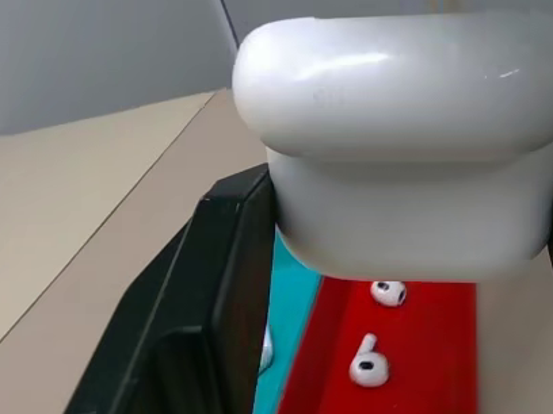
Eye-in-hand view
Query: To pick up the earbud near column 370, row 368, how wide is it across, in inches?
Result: 0.6 in
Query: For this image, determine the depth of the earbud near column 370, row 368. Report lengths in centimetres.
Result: 24.1 cm
